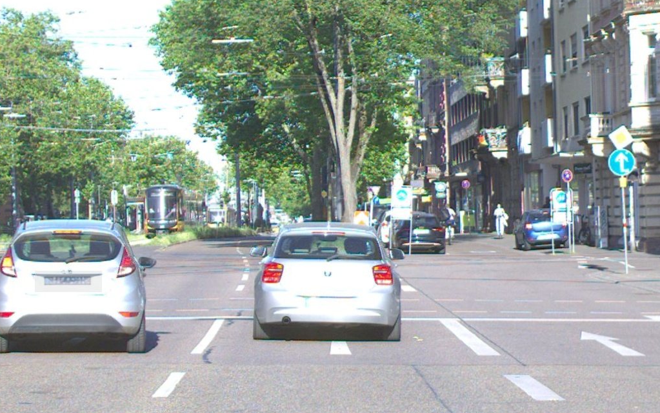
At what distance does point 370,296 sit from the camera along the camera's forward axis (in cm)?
2580

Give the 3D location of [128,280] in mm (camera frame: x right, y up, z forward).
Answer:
(-2153, -788, 23591)

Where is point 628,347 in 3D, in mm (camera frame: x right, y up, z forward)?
(3432, -1602, 25324)

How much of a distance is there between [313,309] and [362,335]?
1406mm

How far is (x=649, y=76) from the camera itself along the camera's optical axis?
74514mm

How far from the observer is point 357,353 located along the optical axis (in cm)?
2393

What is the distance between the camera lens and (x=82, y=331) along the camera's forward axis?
78.5 feet

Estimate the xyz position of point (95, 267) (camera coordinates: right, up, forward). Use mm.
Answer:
(-2495, -647, 23505)

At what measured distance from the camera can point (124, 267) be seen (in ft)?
77.2

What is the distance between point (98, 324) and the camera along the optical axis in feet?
77.1

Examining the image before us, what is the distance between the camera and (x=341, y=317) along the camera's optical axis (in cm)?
2591

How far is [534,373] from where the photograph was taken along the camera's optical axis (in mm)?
20995

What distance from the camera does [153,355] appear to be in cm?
2351
